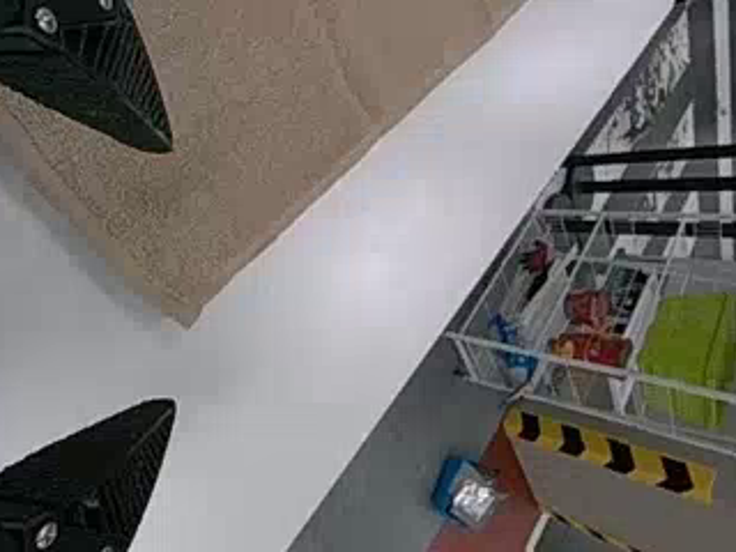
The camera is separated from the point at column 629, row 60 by 70.3 centimetres.
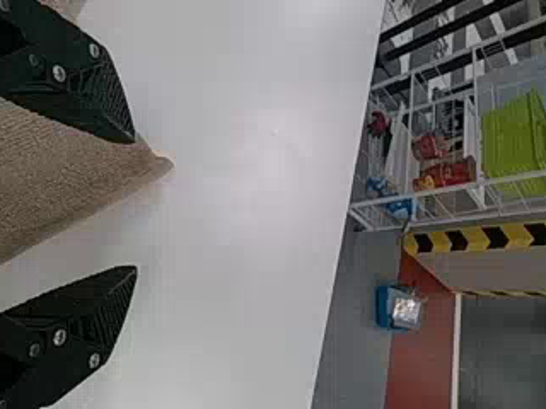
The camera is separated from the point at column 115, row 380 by 21.9 centimetres.
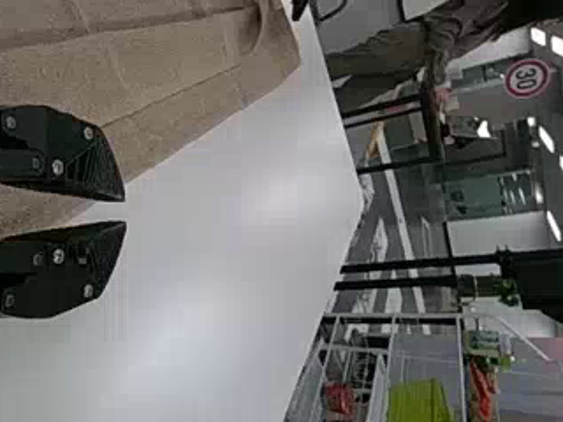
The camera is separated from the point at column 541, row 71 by 447.5 centimetres.
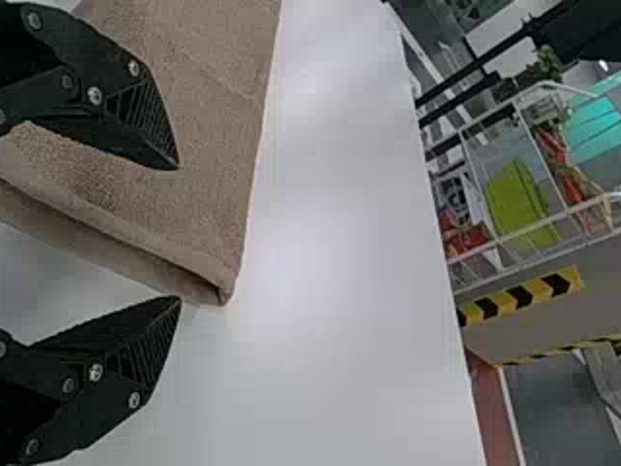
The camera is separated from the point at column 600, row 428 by 450.9 centimetres.
